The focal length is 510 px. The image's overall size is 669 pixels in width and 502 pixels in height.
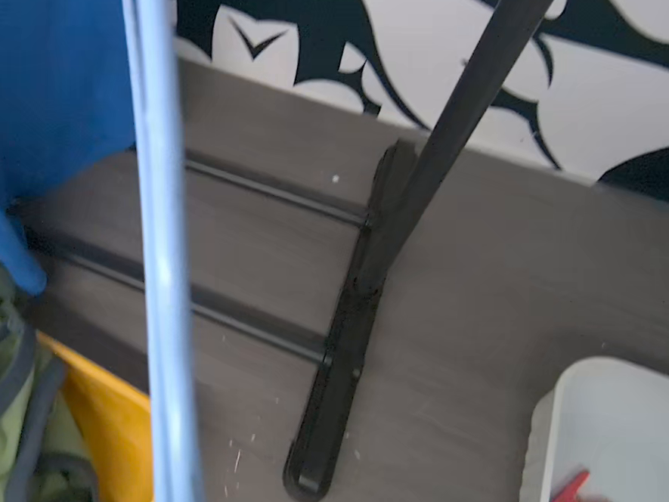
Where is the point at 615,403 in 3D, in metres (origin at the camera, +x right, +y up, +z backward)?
(0.230, -0.124, -0.524)

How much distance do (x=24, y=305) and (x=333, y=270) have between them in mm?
331

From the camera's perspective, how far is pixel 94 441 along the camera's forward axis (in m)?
0.424

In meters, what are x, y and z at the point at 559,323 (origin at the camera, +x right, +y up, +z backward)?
(0.208, -0.069, -0.585)

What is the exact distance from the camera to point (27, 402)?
0.335 metres

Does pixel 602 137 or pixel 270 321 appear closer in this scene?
pixel 270 321

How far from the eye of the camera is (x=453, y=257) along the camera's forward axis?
60.4 centimetres

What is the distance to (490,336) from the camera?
1.851 ft

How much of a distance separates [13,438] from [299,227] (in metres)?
0.359

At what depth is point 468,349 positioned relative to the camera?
0.552 meters

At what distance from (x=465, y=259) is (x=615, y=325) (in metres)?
0.145

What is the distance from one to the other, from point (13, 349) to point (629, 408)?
1.750 feet

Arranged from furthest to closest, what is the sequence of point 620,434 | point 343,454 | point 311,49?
point 311,49 > point 620,434 > point 343,454

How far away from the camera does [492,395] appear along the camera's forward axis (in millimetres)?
534

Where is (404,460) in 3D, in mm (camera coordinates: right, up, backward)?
(55, -176, -487)

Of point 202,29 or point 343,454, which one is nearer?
point 343,454

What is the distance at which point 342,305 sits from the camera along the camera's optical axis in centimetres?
52.0

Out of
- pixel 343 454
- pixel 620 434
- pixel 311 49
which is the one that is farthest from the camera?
pixel 311 49

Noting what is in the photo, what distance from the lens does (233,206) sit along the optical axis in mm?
584

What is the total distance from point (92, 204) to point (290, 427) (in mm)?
326

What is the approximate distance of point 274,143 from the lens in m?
0.641

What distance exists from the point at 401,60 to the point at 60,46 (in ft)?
1.291

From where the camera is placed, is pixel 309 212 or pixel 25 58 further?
pixel 309 212
